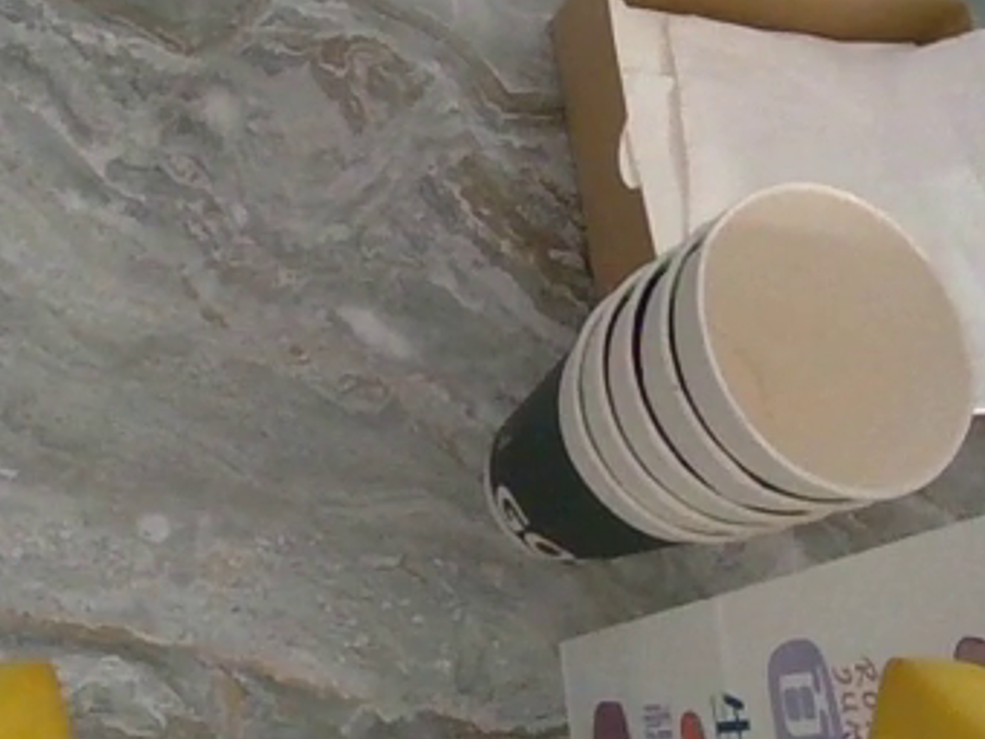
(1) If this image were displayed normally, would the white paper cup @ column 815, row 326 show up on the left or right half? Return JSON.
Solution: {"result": "right"}
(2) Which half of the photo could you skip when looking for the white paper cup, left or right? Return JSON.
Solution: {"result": "left"}
